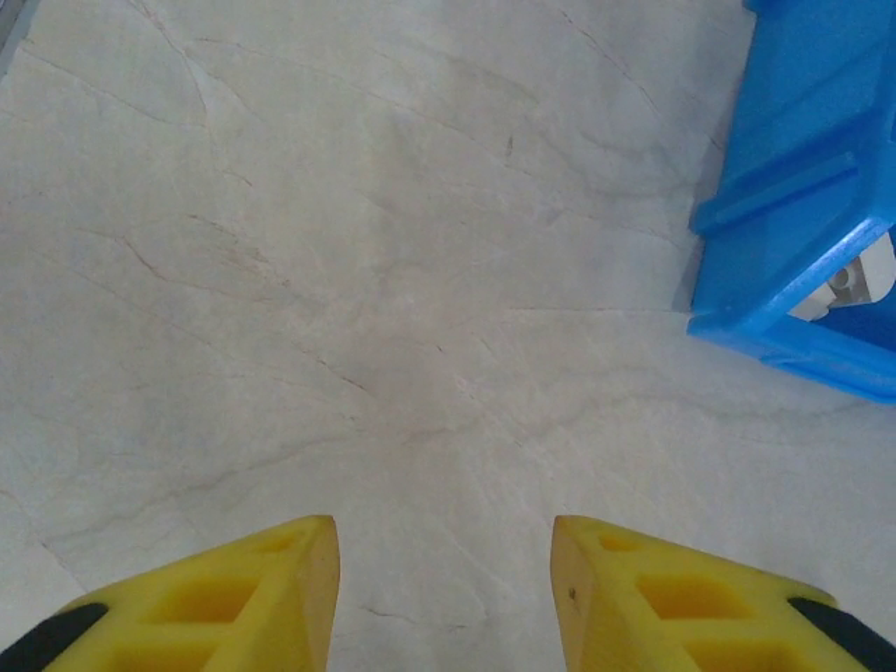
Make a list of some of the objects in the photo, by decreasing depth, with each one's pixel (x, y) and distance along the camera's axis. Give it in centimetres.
1. white plastic part: [868, 279], 26.5 cm
2. blue plastic bin: [808, 182], 20.8 cm

